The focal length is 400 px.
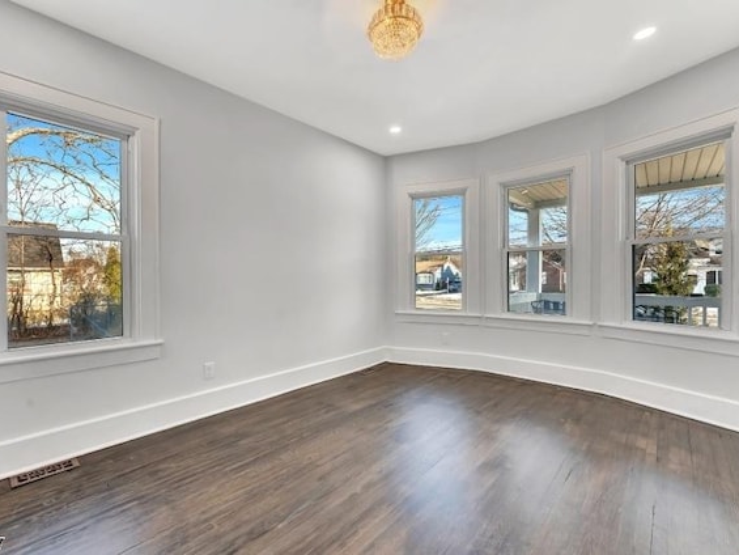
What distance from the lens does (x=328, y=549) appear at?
167 cm

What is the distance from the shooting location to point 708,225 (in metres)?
3.29

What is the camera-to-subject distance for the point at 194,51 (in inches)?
109

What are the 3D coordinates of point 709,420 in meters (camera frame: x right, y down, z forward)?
(2.61, 1.10, 3.15)

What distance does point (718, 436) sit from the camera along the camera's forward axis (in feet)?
9.54

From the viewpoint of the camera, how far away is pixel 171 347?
3.01 meters

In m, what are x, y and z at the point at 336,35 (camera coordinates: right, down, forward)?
(-0.22, -1.61, 2.63)

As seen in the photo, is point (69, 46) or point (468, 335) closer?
point (69, 46)

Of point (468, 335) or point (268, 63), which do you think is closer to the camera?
point (268, 63)

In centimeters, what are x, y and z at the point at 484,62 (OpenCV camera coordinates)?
(85, -161, 299)

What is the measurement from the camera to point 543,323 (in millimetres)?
4309

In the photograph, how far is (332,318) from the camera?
4498 mm

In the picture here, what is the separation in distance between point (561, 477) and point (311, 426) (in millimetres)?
1705

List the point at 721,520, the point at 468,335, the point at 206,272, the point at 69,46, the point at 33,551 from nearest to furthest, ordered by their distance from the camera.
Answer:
the point at 33,551 < the point at 721,520 < the point at 69,46 < the point at 206,272 < the point at 468,335

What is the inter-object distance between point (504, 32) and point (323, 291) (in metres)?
2.85

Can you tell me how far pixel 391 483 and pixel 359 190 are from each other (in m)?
3.48

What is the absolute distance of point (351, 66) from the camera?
3009mm

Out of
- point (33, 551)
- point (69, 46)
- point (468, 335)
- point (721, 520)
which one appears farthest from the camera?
point (468, 335)

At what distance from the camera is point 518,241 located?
15.2 feet

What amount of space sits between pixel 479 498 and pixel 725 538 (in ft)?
3.40

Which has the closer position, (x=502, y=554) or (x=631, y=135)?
(x=502, y=554)

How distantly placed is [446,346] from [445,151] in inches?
95.6

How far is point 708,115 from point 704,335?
1.70 m
